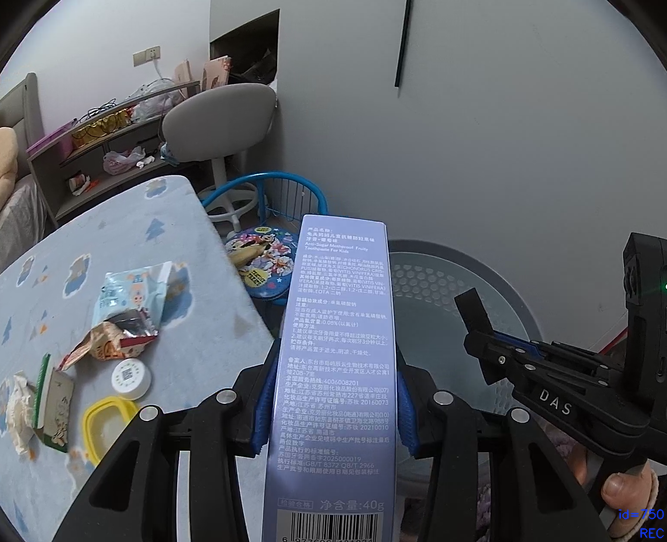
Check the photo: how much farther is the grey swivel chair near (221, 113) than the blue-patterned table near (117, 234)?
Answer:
Around 28.2 cm.
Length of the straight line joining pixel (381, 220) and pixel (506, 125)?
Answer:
Around 34.6 cm.
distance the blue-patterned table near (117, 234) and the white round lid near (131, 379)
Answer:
Around 27.2 cm.
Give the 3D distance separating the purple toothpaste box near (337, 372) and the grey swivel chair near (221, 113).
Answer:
Around 76.2 cm.
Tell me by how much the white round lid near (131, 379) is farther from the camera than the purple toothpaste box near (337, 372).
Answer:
Around 7.3 cm.
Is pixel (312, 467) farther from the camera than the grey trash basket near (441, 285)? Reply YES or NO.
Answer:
NO.
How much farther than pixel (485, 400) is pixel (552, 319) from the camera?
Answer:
Around 5.1 cm.
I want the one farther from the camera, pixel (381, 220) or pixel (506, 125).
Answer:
Pixel (381, 220).
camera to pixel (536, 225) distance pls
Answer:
Around 29.2 cm.
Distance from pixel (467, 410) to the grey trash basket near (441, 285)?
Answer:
Around 27.0 cm.
